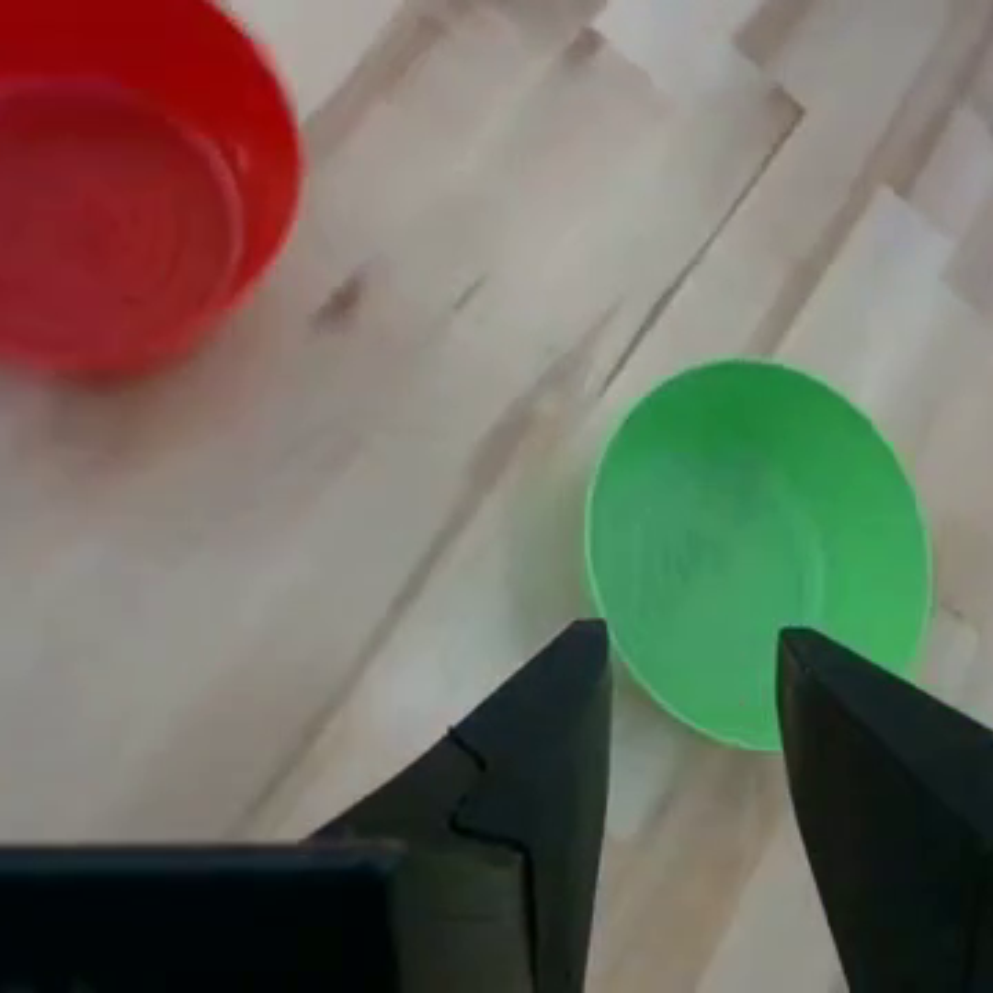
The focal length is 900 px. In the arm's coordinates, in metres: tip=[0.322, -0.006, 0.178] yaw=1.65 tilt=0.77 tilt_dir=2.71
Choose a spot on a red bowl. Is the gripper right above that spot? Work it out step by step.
Red bowl: pixel (15, 180)
Going straight down, the gripper lands at: (391, 734)
Error right in the image ≈ -0.120 m
Error up in the image ≈ 0.151 m
Image right, in the arm's axes = (cos(yaw), sin(yaw)) = (cos(1.65), sin(1.65)) = (-0.079, 0.997)
Image up, in the arm's axes = (-sin(yaw), cos(yaw)) = (-0.997, -0.079)
Move = error right × image right + error up × image up = -0.120 × (-0.079, 0.997) + 0.151 × (-0.997, -0.079) = (-0.141, -0.132) m
New position = tip + move = (0.322, -0.006) + (-0.141, -0.132) = (0.181, -0.138) m
Distance to move = √((-0.141)² + (-0.132)²) = 0.193 m
Lined up (within 0.02 m)? 0.193 ≥ 0.02, so no
